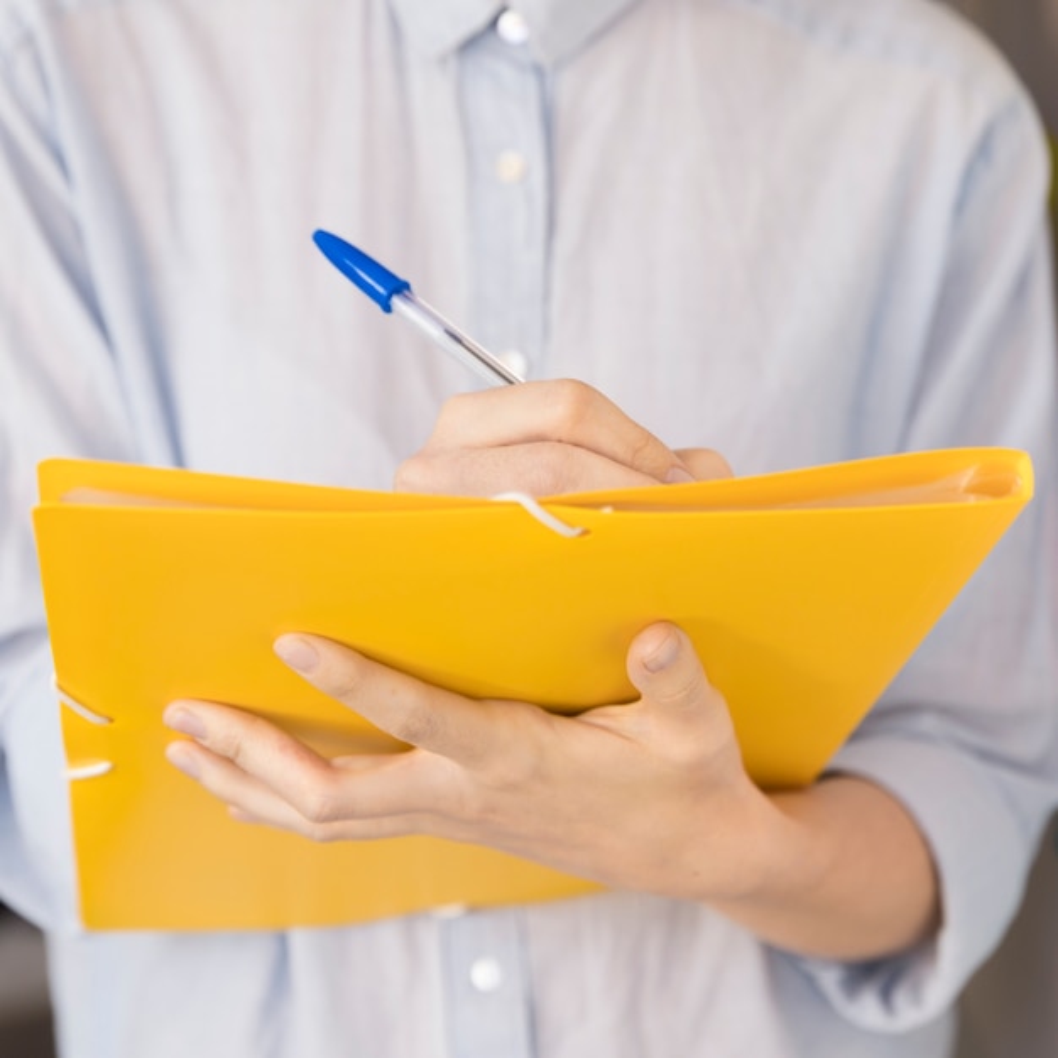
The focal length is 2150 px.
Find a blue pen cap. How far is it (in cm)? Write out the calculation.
Position in the image: (362, 269)
Edge pixels: (315, 232), (399, 293)
Apparent size = sqrt((399 - 315)^2 + (293 - 232)^2) = 104 px
True size ≈ 3.2 cm
Distance from the camera = focal length * true size / apparent size = 2150 * 3.2 / 104 = 66.2 cm
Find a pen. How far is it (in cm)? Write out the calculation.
Position in the image: (411, 308)
Edge pixels: (313, 234), (511, 384)
Apparent size = sqrt((511 - 313)^2 + (384 - 234)^2) = 248 px
True size ≈ 7.6 cm
Distance from the camera = focal length * true size / apparent size = 2150 * 7.6 / 248 = 65.9 cm
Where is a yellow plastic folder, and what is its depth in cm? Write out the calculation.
Position in the image: (467, 632)
Edge pixels: (68, 714), (1028, 497)
Apparent size = sqrt((1028 - 68)^2 + (714 - 497)^2) = 984 px
True size ≈ 28.7 cm
Distance from the camera = focal length * true size / apparent size = 2150 * 28.7 / 984 = 62.7 cm
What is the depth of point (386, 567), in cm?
60.5
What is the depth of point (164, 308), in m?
0.804
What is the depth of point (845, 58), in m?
0.876
